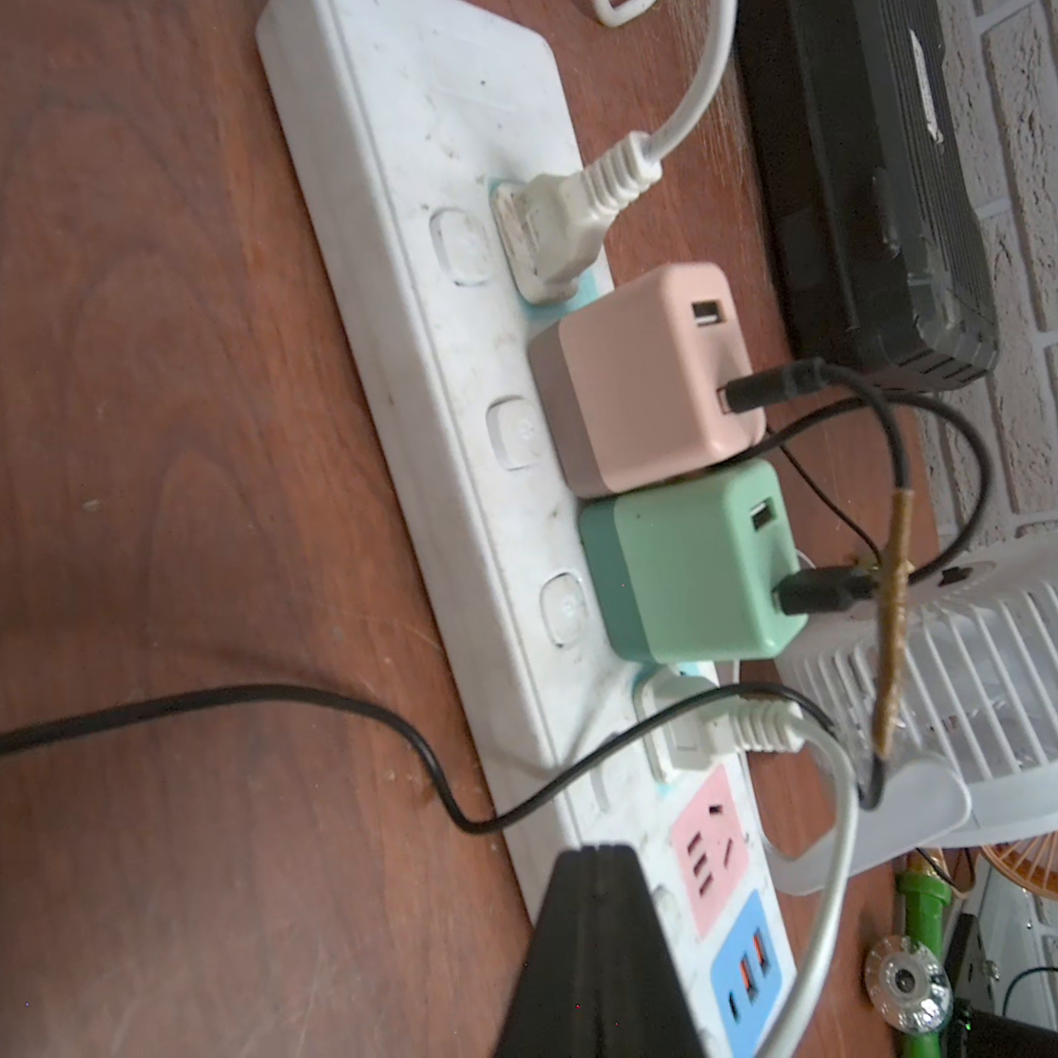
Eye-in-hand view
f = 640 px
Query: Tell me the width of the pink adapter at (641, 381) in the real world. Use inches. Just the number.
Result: 2.0
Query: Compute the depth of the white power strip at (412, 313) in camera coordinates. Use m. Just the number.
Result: 0.139
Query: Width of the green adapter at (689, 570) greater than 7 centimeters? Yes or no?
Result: no
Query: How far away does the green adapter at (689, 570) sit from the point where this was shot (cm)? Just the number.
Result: 14.7
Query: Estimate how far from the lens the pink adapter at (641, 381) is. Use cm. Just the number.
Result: 14.1
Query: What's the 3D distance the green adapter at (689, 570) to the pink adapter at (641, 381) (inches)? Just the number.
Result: 1.6
